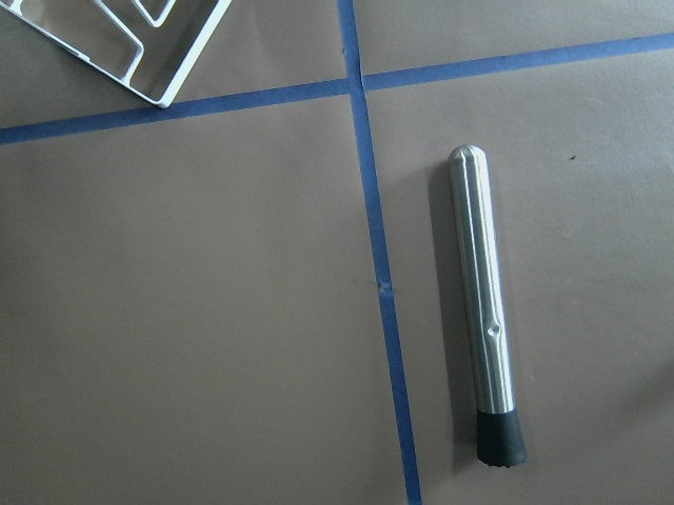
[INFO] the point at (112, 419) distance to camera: 0.328m
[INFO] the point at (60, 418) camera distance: 0.327m
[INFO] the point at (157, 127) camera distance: 0.313m
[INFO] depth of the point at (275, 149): 0.317m
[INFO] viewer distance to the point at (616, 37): 0.319m
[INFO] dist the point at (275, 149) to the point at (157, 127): 0.076m
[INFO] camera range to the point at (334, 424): 0.335m
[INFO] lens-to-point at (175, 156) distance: 0.315m
